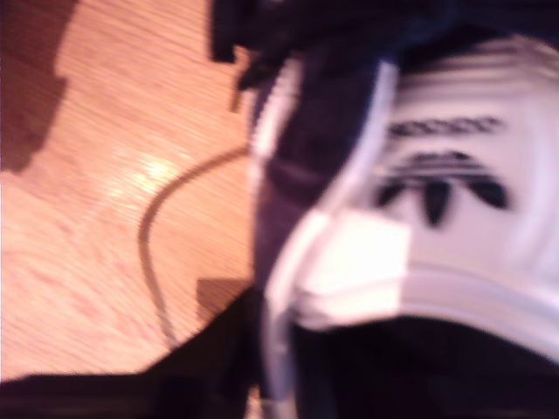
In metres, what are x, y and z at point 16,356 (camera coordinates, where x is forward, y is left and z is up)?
(0.171, 0.115, -0.063)

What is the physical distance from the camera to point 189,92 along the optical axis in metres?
0.151

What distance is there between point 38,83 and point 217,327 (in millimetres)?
122

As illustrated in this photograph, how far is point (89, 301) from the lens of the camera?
0.166 meters

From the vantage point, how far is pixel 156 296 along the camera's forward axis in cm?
16.4

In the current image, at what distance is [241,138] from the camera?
153 mm

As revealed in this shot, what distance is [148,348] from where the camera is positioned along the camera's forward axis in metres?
0.168

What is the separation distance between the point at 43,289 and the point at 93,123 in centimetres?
7.3

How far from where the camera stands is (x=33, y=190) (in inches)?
6.24

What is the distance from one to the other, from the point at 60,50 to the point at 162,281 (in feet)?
0.317

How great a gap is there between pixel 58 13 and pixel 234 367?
0.142 meters

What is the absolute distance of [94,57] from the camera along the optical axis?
0.490 feet

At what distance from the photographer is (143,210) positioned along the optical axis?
15.9 centimetres

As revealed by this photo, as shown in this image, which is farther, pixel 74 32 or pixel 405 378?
pixel 74 32

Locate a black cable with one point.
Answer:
(146, 254)

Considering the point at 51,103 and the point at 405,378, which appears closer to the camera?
the point at 405,378

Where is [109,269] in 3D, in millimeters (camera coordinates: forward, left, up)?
(163, 72, -24)
